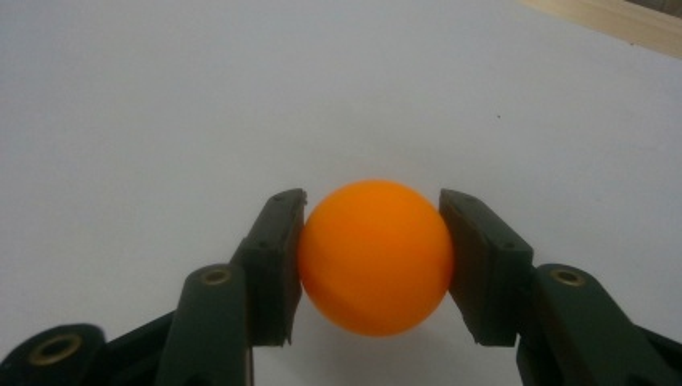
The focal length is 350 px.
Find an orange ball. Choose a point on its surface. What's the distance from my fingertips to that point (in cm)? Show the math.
Where the fingertips would meet: at (368, 213), depth ~ 11.2 cm
Orange ball: at (375, 243), depth ~ 7.6 cm
Ahead = object depth - fingertip depth = 7.6 - 11.2 = -3.6 cm
Right of the fingertips ~ -0.1 cm
Down from the fingertips ~ 0.4 cm
Total distance = sqrt(ahead**2 + right**2 + down**2) = sqrt((-3.6)**2 + (-0.1)**2 + 0.4**2) = 3.6 cm
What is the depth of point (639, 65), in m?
0.221
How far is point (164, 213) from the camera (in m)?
0.162
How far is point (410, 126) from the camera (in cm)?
19.2
